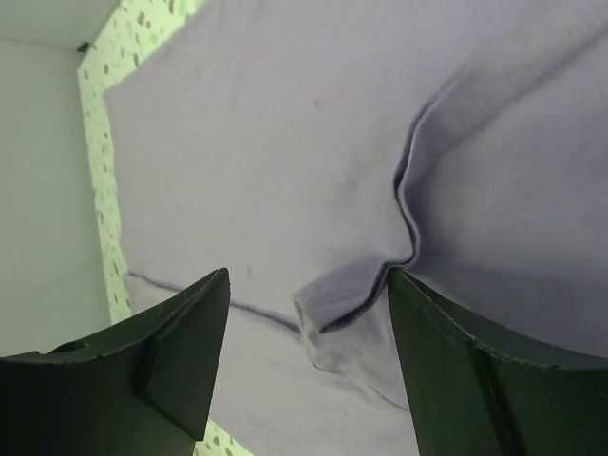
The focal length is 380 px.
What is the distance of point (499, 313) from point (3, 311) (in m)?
0.723

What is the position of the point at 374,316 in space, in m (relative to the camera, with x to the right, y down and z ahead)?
(0.030, 0.040, 0.180)

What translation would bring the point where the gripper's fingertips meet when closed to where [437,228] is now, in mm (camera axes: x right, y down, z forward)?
(53, -20, 5)

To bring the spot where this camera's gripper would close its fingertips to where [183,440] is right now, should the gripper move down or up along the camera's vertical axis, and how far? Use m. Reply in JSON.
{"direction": "down", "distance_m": 0.036}

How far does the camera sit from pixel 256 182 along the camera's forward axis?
0.826ft

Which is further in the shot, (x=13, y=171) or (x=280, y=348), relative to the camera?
(x=13, y=171)

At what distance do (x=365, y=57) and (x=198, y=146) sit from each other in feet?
0.605

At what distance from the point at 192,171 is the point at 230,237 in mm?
80

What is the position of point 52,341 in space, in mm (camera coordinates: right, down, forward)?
(-440, 183, 627)

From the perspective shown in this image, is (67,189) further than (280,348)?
Yes

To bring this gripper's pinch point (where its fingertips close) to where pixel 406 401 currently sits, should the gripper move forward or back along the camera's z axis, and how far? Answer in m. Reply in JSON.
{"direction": "forward", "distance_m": 0.028}

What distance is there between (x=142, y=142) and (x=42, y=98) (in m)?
0.340

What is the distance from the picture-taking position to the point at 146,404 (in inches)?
2.97

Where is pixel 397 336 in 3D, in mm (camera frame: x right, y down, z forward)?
(31, 37, 135)

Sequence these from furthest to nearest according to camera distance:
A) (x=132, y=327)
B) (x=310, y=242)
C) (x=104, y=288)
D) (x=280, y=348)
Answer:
(x=104, y=288) > (x=280, y=348) > (x=310, y=242) > (x=132, y=327)

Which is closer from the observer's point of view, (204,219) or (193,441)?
(193,441)

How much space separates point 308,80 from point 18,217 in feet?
2.017

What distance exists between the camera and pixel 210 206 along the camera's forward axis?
1.006ft

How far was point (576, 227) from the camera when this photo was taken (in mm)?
118

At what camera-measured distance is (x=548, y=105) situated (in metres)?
0.119

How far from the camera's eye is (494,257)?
13.8 cm

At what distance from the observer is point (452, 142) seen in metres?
0.145

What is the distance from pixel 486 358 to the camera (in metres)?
0.067

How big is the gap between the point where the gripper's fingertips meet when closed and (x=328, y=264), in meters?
0.060

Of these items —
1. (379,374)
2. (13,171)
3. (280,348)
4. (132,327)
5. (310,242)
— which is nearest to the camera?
(132,327)

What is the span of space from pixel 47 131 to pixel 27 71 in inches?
3.73

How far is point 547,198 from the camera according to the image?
0.402ft
